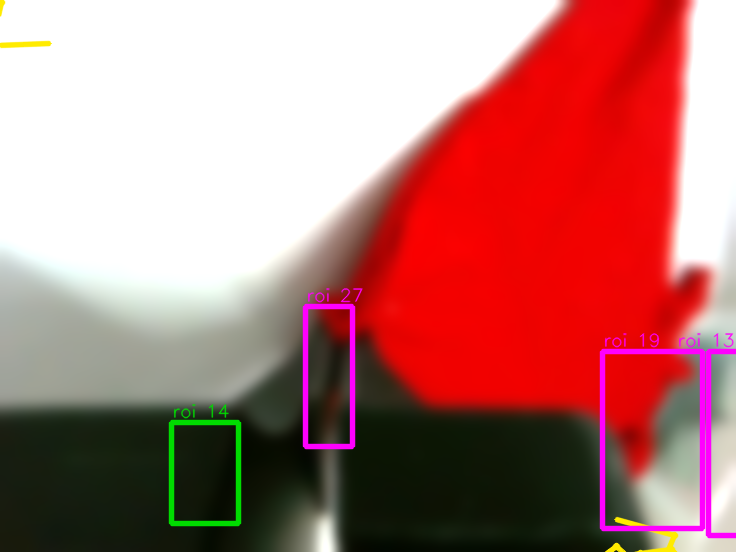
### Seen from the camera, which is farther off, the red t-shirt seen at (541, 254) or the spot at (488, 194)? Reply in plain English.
In terms of distance to the camera, between the red t-shirt seen at (541, 254) and the spot at (488, 194) the larger belongs to the red t-shirt seen at (541, 254).

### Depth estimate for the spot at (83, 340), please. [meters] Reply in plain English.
From where the picture was taken, the spot at (83, 340) is about 0.111 metres away.

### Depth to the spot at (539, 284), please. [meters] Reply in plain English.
The range from the camera to the spot at (539, 284) is 0.248 metres.

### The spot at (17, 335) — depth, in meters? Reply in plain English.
The estimated depth of the spot at (17, 335) from the camera is 0.101 metres.

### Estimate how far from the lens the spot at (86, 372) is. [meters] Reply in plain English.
By my estimate, the spot at (86, 372) is 0.114 metres from the camera.

